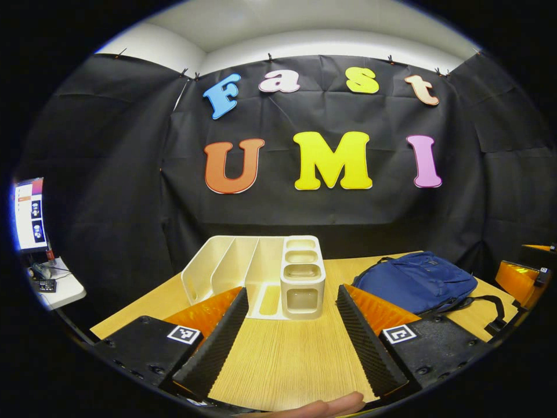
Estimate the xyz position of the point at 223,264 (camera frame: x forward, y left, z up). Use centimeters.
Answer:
(46.0, 14.8, -16.5)

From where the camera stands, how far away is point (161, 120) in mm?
799

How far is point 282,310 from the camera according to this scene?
0.371m

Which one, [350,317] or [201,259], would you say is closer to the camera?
[350,317]

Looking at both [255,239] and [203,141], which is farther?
[203,141]

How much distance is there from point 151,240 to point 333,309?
0.914 m

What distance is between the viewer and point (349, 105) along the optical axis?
2.418 feet

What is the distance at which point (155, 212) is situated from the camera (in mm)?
835

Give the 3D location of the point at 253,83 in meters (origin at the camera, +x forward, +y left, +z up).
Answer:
(0.836, 0.168, 0.814)

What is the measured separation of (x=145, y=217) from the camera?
78.3 centimetres

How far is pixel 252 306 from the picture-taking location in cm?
42.7

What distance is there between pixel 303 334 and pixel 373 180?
710 mm

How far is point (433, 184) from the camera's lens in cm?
62.7

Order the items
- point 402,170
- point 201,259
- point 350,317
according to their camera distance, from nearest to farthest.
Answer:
point 350,317, point 201,259, point 402,170

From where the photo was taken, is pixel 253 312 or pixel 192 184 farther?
pixel 192 184

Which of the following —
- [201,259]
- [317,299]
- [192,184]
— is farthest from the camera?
[192,184]

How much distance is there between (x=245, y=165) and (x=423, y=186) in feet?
2.713

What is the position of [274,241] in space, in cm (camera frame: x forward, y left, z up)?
(56.1, 1.3, -11.2)

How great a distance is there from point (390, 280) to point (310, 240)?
0.872 feet

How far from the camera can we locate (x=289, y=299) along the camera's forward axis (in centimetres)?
35.4

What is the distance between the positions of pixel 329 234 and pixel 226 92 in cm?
104.5

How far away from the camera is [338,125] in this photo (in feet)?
2.455

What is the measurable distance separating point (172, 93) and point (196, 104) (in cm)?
23.3
